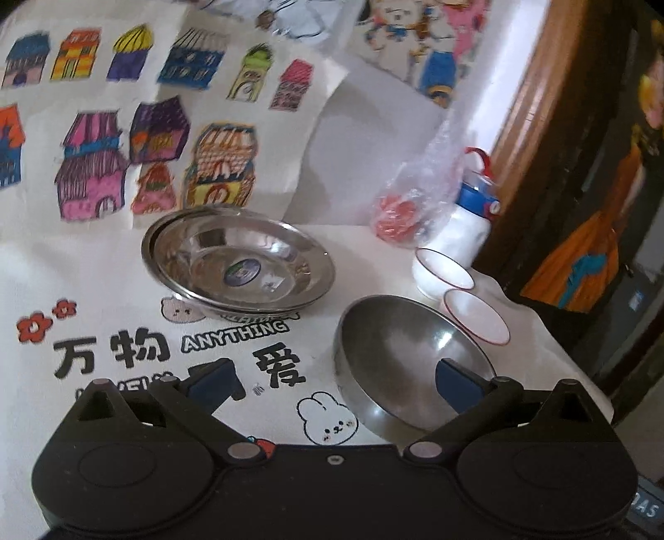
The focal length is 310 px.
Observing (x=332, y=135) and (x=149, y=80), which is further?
(x=332, y=135)

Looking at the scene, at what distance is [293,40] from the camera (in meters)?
0.24

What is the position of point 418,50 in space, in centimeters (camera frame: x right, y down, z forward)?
(11.9, -33.1, 33.1)

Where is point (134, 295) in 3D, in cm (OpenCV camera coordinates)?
(-15.5, 0.7, 20.5)

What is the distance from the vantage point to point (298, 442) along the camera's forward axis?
6.56 inches

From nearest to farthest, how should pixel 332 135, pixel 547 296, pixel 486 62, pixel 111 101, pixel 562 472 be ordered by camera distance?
pixel 562 472 < pixel 111 101 < pixel 332 135 < pixel 486 62 < pixel 547 296

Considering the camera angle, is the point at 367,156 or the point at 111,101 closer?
the point at 111,101

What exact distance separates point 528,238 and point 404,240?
0.42 metres

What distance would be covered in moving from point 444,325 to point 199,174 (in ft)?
0.90

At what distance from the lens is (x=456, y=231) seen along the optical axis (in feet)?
1.44

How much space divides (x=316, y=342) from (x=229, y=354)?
7.1cm

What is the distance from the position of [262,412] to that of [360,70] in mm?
376

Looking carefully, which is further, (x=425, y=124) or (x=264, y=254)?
(x=425, y=124)

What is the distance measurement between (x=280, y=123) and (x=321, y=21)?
0.13 meters

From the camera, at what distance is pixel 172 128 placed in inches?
9.39

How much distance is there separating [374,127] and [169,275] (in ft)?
1.09

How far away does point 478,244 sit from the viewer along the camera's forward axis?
1.483 ft

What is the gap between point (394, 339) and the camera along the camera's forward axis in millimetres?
228

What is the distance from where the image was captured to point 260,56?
240 mm

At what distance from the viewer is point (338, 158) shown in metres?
0.39

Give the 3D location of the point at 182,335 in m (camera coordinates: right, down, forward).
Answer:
(-0.106, 0.034, 0.197)

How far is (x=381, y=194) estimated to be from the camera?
45.9cm

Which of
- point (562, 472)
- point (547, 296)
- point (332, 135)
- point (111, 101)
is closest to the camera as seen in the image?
point (562, 472)
